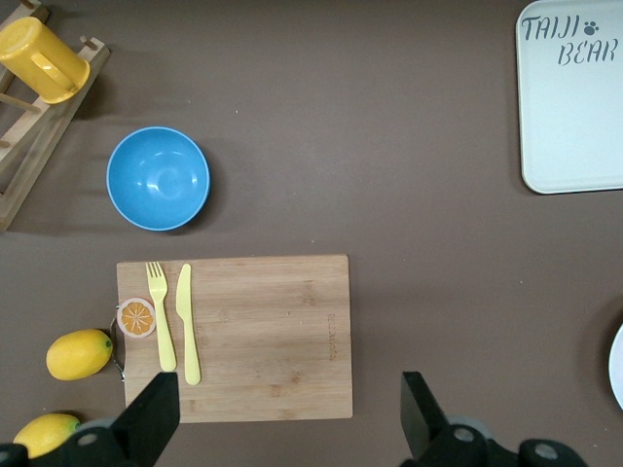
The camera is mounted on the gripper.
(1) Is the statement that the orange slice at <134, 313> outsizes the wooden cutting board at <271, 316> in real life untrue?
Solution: yes
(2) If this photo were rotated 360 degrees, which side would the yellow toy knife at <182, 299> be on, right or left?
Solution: left
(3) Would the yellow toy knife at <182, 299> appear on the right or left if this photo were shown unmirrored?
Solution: left
